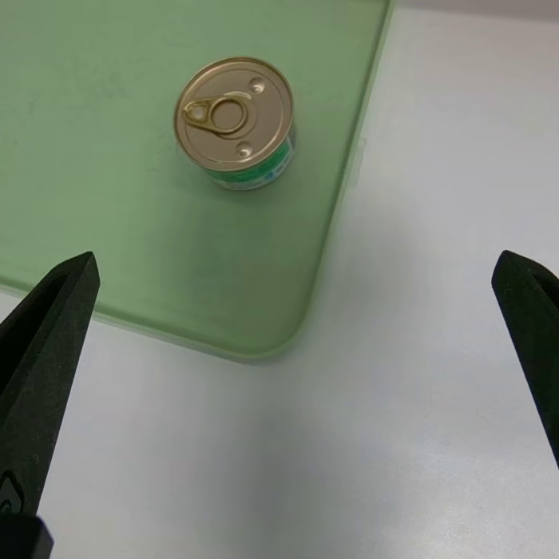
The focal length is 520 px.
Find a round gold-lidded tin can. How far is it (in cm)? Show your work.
Location: (235, 106)
Endpoints: (230, 58), (238, 189)
Size in the image = √((238 - 230)² + (189 - 58)²) = 131 px
True size ≈ 7.1 cm
Depth = focal length · true size / size in the image = 520 · 7.1 / 131 = 28.2 cm
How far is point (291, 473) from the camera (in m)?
0.277
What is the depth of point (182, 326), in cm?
30.2
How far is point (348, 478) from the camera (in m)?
0.271
